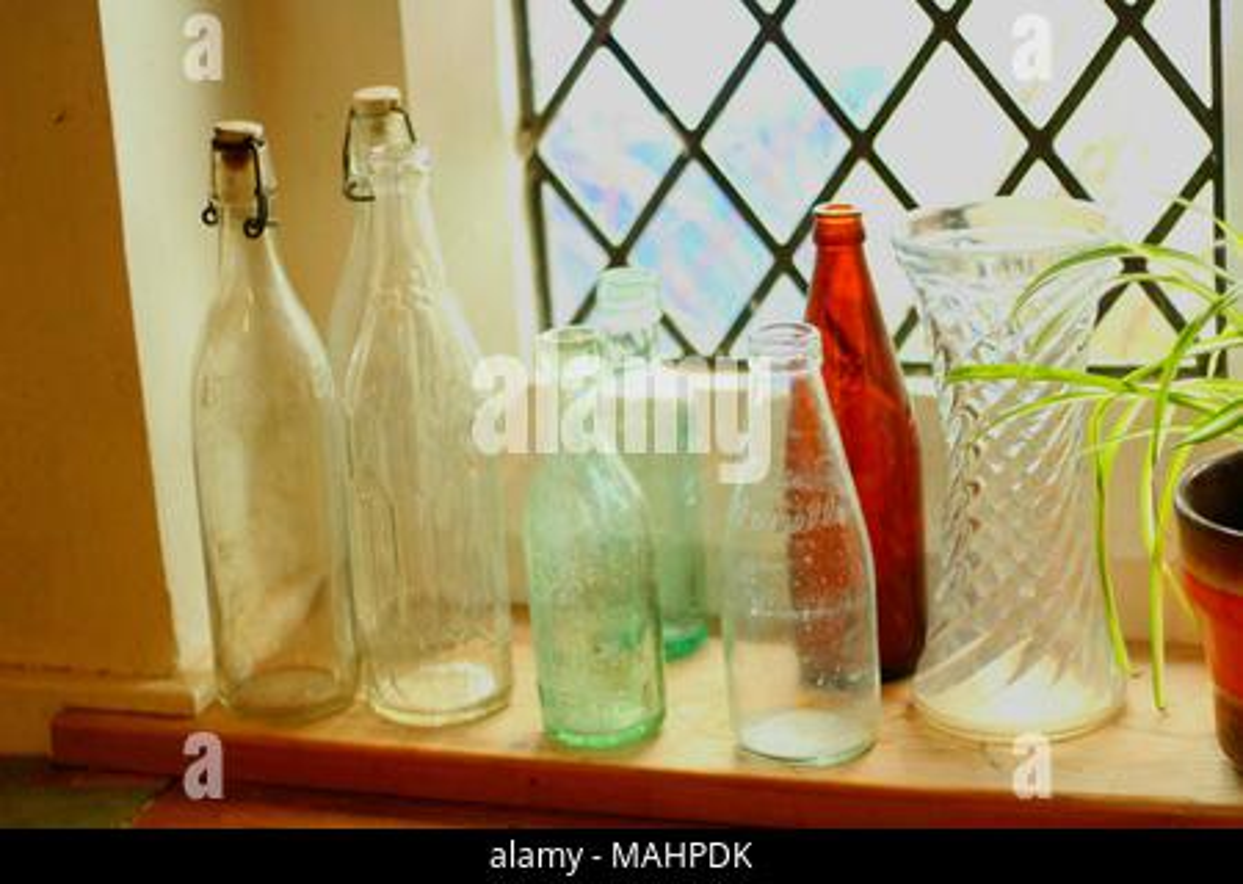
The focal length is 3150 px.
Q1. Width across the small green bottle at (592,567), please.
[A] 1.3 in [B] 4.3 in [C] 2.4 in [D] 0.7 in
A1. [C]

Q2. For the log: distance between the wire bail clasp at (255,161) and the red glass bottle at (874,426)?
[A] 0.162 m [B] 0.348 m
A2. [B]

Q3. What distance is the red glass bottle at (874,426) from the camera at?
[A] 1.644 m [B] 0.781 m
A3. [A]

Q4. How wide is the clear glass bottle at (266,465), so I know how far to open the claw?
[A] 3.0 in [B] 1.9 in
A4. [A]

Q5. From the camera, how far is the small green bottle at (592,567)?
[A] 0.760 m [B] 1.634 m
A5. [B]

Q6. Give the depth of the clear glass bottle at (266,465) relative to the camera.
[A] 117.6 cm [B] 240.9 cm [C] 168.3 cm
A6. [C]

